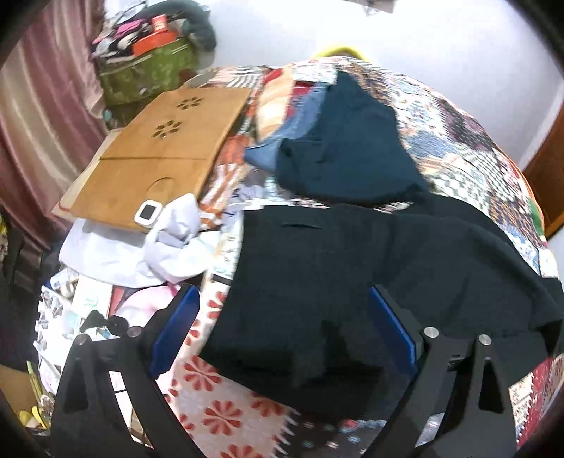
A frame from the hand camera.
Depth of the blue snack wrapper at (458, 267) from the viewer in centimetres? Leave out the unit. not in the image
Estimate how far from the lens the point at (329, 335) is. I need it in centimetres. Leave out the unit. 16.6
